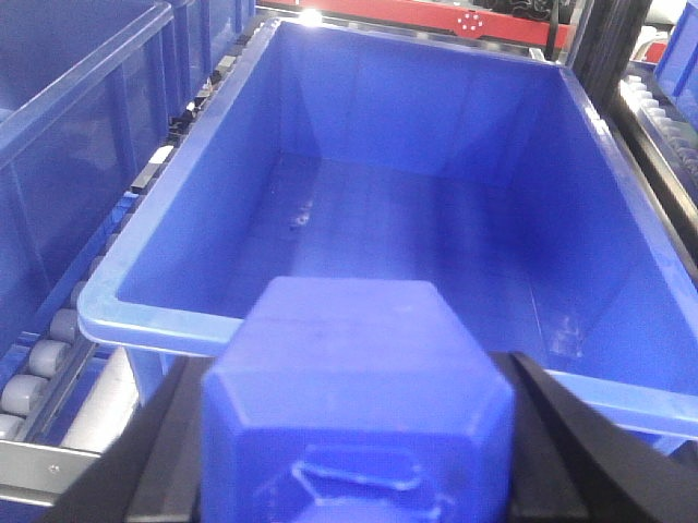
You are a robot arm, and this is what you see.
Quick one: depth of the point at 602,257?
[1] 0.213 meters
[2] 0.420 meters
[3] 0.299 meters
[2]
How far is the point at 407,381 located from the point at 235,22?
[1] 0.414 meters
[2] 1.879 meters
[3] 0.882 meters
[3]
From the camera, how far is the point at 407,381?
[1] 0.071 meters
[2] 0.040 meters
[1]
